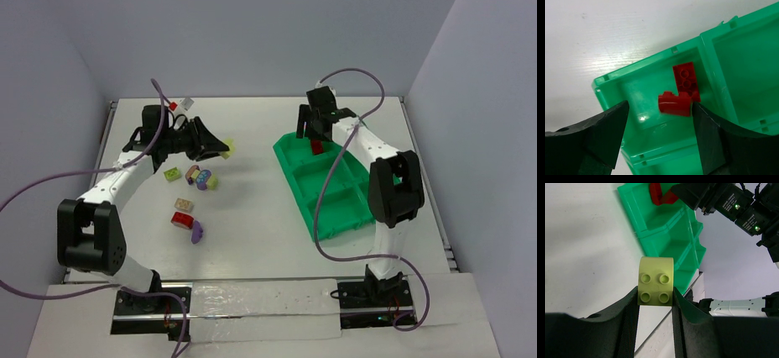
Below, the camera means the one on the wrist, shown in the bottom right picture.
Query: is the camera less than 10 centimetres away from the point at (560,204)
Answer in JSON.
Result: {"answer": false}
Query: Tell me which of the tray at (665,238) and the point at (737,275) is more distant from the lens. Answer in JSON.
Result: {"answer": "point at (737,275)"}
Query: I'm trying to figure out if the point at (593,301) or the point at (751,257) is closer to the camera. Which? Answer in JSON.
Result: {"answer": "point at (593,301)"}
